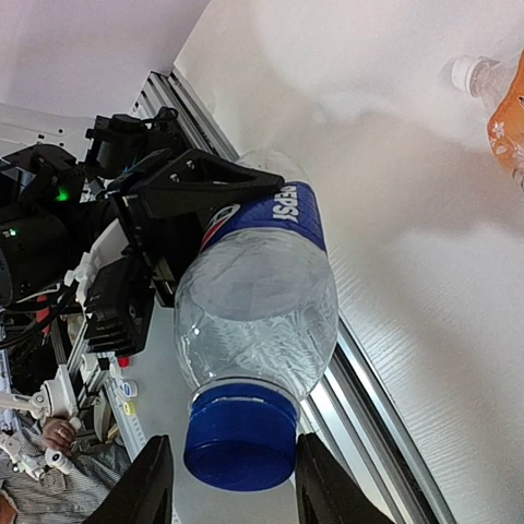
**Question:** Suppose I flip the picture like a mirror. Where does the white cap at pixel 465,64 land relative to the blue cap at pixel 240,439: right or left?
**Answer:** left

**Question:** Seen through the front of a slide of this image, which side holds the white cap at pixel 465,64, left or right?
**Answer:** right

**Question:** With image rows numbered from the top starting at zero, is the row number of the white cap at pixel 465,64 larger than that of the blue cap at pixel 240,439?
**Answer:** no

